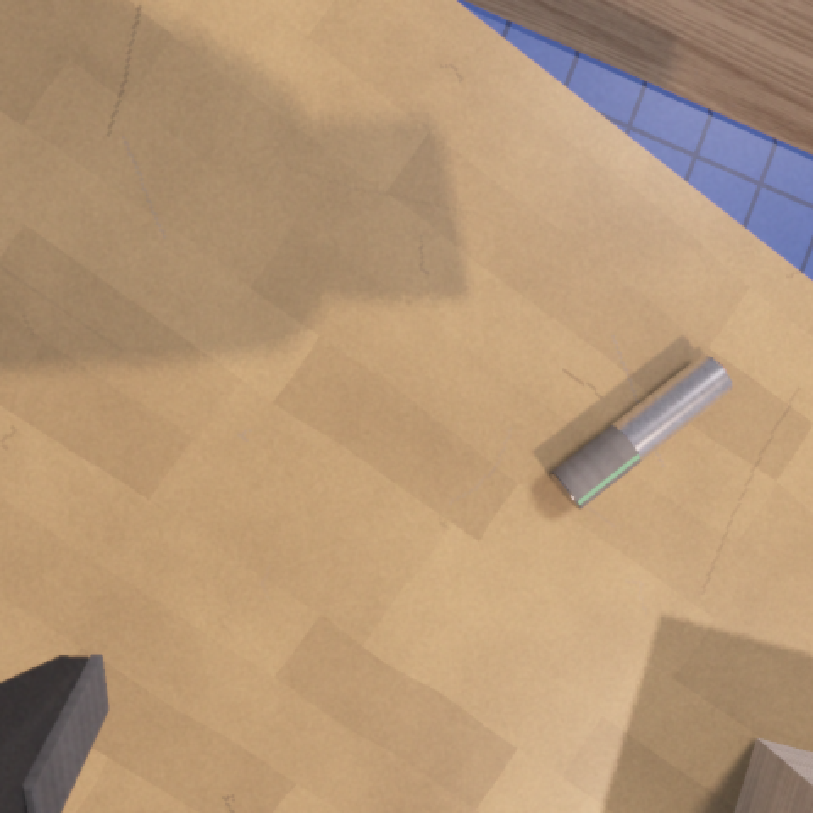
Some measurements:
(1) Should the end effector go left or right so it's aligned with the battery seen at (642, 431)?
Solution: Right
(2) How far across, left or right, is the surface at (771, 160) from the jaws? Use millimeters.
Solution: Right: 67 mm
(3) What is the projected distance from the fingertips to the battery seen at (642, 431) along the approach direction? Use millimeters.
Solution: Approx. 94 mm
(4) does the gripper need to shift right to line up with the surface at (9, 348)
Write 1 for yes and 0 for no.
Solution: 0
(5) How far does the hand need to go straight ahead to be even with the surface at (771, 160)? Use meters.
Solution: Approx. 0.129 m
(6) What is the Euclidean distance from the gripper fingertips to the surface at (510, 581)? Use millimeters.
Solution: Approx. 97 mm
